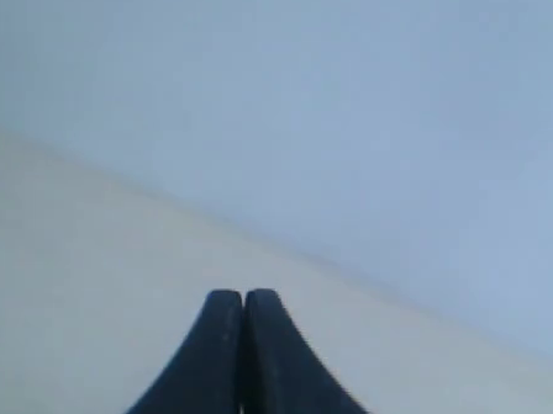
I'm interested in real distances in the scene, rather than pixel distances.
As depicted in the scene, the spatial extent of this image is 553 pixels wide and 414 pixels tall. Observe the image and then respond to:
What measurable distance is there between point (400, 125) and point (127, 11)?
0.31 meters

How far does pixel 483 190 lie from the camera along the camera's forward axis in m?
0.57

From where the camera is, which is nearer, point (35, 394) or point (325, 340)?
point (35, 394)

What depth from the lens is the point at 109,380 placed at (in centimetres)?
61.8

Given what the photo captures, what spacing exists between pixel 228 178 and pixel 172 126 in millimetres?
91

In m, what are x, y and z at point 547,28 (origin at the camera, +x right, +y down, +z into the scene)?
(0.198, -0.131, 0.454)

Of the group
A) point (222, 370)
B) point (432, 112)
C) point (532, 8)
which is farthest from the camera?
point (432, 112)

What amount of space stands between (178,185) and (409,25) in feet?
1.24

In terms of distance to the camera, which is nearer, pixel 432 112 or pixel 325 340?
pixel 432 112

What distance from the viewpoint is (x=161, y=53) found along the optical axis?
64.5 centimetres

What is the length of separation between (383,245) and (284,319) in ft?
1.91

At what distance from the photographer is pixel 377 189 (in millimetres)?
625

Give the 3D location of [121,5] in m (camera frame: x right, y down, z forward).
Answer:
(-0.164, -0.214, 0.627)

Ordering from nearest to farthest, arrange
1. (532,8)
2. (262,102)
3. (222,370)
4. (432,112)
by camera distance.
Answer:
(222,370) → (532,8) → (432,112) → (262,102)

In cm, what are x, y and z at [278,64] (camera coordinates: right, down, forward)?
(0.2, -13.9, 58.5)

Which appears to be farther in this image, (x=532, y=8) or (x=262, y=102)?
(x=262, y=102)

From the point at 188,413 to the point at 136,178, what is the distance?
2.464 feet

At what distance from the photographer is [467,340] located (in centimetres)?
71.1

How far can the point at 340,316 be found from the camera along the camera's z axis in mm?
715

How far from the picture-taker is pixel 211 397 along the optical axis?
3.14 inches

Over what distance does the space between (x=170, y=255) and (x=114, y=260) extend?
6.9 centimetres

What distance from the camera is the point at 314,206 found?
26.84 inches

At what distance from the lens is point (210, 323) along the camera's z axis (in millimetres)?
100
